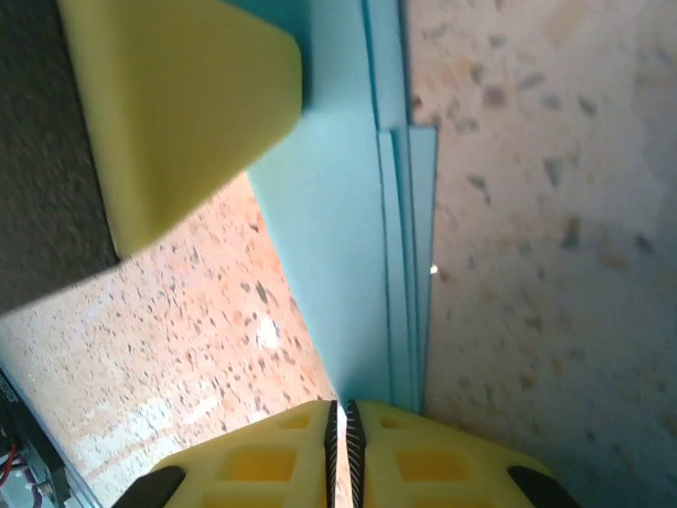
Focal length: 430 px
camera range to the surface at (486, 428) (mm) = 74
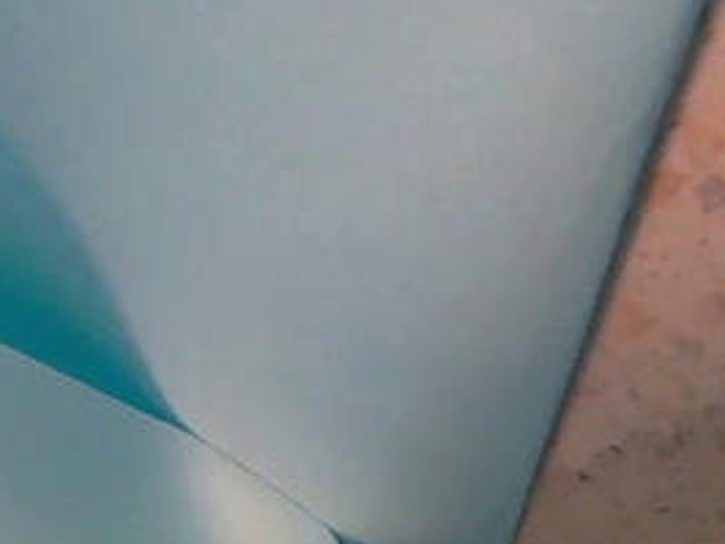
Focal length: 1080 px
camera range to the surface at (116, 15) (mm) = 93
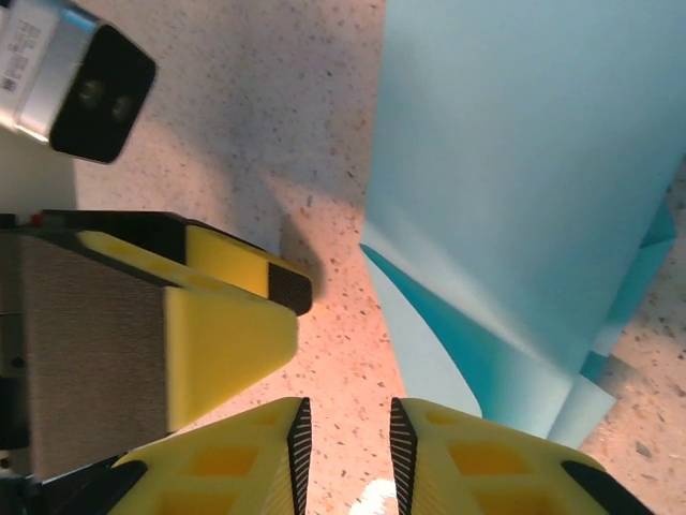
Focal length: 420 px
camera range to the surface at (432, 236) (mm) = 147
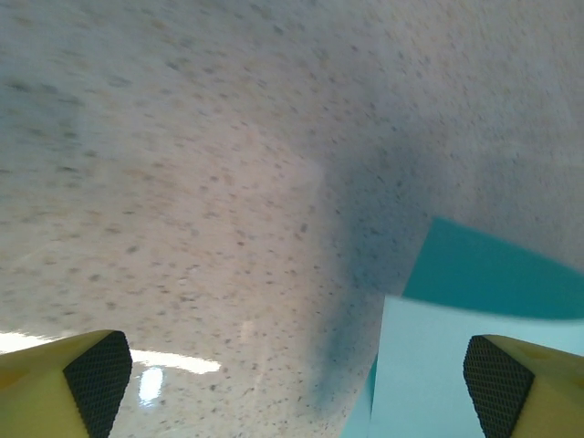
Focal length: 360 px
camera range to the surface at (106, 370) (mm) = 84
